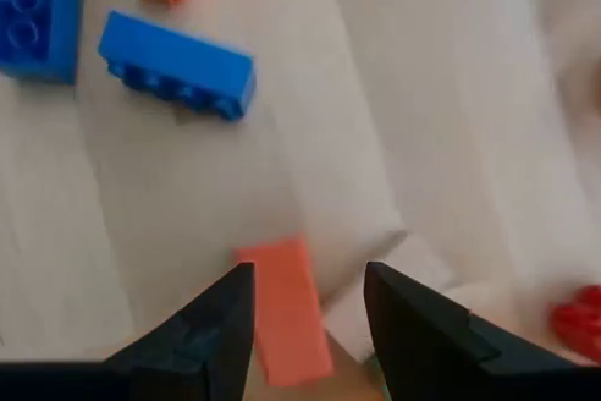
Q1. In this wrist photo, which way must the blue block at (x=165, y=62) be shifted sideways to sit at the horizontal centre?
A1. right

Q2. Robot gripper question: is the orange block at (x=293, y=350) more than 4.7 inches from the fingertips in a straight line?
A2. no

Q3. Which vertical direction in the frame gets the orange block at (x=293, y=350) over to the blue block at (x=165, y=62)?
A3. up

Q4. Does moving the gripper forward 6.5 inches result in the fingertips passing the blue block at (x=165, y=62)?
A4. yes

